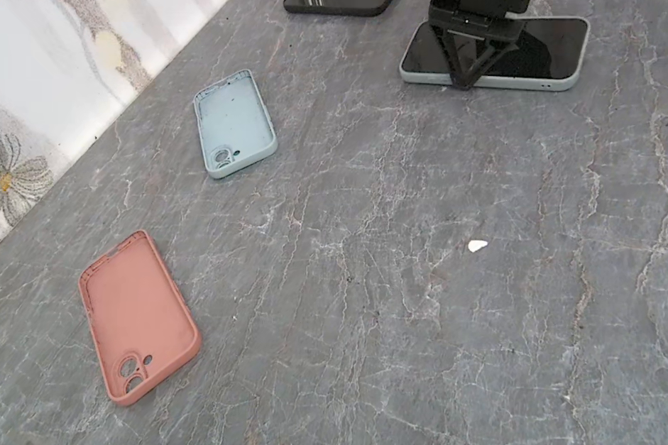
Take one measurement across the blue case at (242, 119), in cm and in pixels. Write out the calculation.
True span: about 7.7 cm
Edge pixels: (200, 137), (266, 110)
Apparent span = sqrt((266 - 200)^2 + (137 - 110)^2) = 71 px
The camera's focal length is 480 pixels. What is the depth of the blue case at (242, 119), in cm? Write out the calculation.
Depth = focal length * true span / apparent span = 480 * 7.7 / 71 = 52.1 cm
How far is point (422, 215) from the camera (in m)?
0.356
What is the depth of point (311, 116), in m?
0.476
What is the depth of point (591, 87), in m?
0.374
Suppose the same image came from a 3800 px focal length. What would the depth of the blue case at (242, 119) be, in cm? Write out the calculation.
Depth = focal length * true span / apparent span = 3800 * 7.7 / 71 = 412.1 cm
